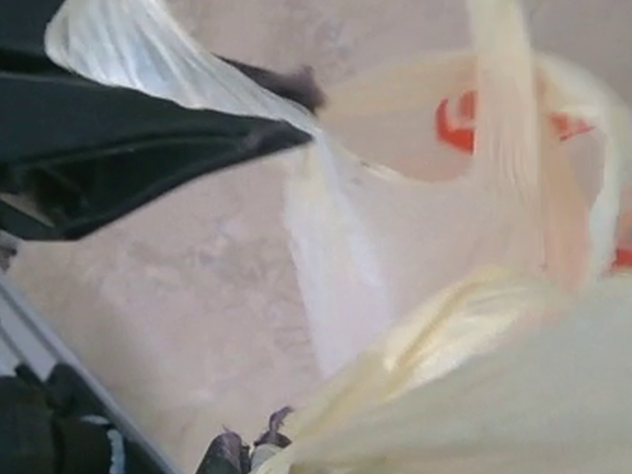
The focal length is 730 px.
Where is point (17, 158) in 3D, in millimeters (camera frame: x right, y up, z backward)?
(-60, 16, -143)

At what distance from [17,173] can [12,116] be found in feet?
0.046

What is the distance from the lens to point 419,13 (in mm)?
555

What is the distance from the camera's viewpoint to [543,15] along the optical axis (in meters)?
0.503

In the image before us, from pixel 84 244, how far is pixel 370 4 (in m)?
0.339

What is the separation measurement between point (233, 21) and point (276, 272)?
0.811 ft

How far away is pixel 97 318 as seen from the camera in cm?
64.3

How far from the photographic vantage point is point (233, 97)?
0.491 feet

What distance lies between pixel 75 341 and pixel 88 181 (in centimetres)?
50.9

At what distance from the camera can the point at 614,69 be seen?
469 millimetres

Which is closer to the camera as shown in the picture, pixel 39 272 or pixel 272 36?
pixel 272 36

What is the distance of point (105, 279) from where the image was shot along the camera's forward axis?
65.1 cm

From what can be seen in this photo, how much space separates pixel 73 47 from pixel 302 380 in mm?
405

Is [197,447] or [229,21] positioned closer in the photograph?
[197,447]

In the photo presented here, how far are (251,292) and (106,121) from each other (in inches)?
16.69

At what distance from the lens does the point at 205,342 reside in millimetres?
574

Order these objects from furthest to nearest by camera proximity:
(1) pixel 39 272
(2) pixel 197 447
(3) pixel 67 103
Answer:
(1) pixel 39 272 → (2) pixel 197 447 → (3) pixel 67 103

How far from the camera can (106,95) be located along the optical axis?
146 millimetres

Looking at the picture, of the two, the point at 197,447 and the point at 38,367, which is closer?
the point at 197,447

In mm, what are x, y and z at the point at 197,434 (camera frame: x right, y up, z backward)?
(-90, -150, -554)

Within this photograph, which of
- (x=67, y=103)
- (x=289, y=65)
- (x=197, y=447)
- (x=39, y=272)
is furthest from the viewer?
(x=39, y=272)

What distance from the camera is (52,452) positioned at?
1.648 ft

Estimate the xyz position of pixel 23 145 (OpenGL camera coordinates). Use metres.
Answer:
(-0.059, 0.018, -0.142)
